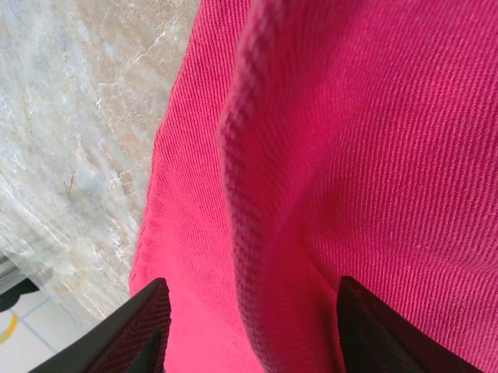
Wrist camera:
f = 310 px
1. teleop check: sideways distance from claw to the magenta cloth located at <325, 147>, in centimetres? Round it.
right: 2
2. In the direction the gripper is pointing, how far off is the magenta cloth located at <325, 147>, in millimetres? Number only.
20
